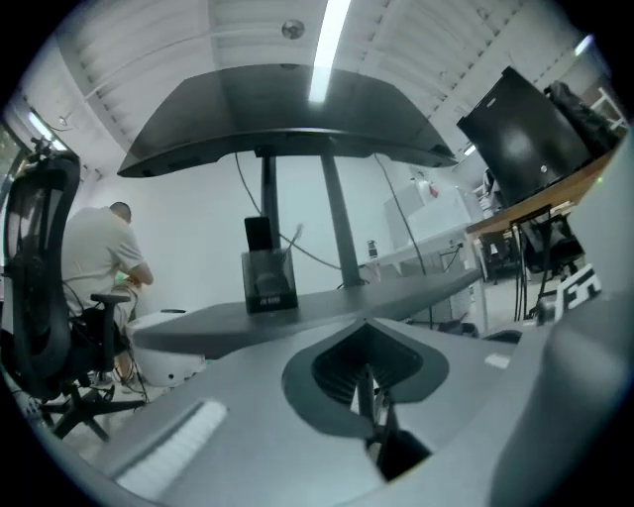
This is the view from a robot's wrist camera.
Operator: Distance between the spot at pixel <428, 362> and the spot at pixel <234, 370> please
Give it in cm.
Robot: Approx. 8.2 centimeters.
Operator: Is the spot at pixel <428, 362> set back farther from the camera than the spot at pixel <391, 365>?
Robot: No.
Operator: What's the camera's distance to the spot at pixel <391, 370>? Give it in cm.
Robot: Approx. 6.6 centimeters.
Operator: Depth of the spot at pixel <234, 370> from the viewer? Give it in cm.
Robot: Approx. 5.0 centimeters.
